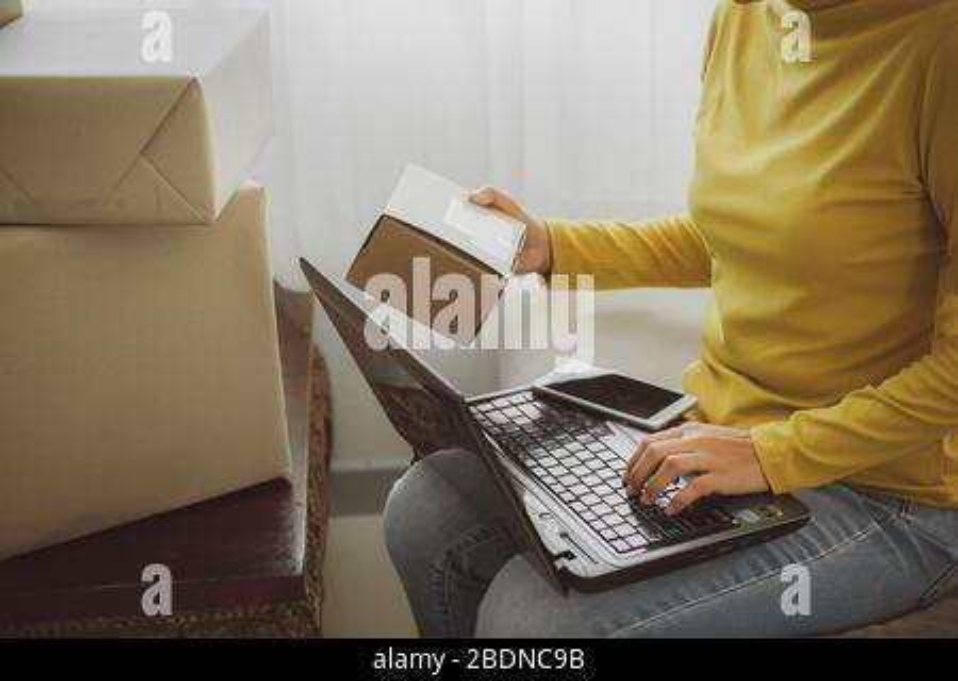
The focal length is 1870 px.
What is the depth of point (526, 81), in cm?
196.5
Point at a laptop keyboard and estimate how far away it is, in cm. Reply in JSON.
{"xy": [588, 473], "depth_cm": 153.6}
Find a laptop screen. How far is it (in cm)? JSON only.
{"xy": [424, 405], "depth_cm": 145.7}
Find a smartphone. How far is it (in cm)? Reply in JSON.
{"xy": [620, 399], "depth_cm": 165.3}
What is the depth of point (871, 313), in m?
1.491
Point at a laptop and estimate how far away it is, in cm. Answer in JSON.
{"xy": [552, 469], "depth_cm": 154.2}
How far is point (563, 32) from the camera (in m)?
1.952
